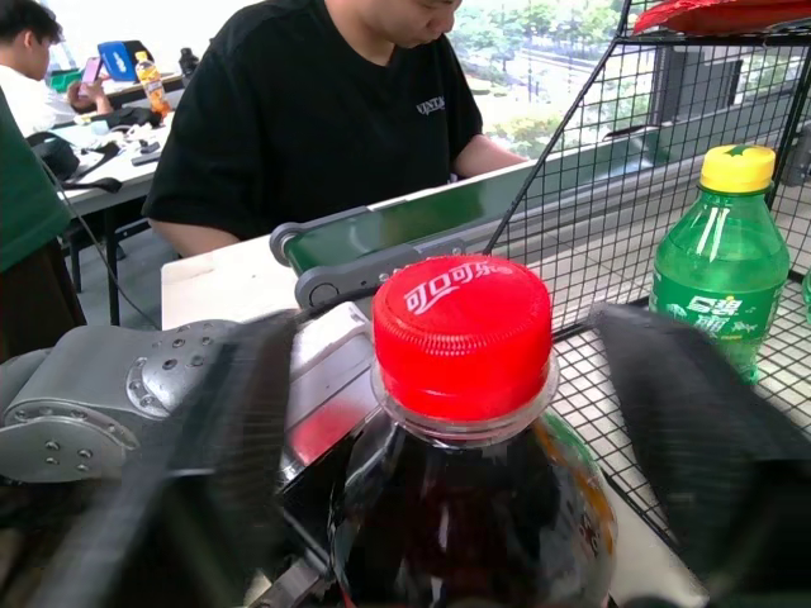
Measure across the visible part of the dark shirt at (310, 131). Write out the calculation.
Real size ≈ 45.3 cm
Edges: (185, 94), (450, 173)
Size in pixels = √((450 − 185)² + (173 − 94)²) = 277 px
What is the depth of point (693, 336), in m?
0.079
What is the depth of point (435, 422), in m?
0.076
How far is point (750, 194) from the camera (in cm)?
22.5
